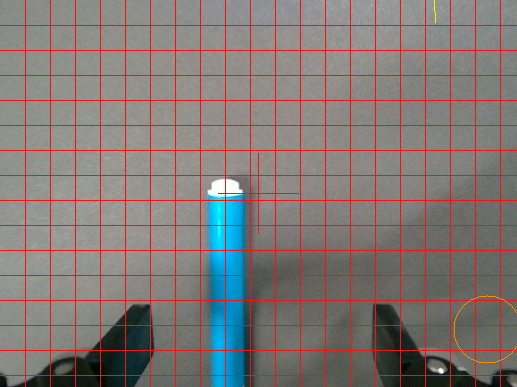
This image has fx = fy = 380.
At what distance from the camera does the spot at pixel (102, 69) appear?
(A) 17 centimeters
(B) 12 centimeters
(A) 17 centimeters
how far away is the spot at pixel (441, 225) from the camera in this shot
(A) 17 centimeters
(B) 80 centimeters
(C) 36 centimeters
(A) 17 centimeters
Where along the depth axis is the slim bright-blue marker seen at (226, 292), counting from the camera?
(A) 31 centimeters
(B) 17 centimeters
(B) 17 centimeters
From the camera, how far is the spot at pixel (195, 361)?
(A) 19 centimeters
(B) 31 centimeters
(A) 19 centimeters
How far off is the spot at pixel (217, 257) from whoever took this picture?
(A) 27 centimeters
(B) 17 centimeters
(B) 17 centimeters
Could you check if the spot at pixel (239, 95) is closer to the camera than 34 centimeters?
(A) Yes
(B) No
(A) Yes
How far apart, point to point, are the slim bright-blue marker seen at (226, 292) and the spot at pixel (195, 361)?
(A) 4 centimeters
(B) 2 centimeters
(A) 4 centimeters
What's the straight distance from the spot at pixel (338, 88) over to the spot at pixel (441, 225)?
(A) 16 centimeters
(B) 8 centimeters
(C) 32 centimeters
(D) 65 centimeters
(B) 8 centimeters
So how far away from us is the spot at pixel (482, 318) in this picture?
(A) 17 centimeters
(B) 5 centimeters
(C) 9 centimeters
(A) 17 centimeters
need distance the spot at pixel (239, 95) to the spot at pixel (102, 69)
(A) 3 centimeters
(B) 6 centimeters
(B) 6 centimeters
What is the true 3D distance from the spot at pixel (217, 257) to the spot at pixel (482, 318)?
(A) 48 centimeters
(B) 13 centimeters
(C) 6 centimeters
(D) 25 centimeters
(B) 13 centimeters
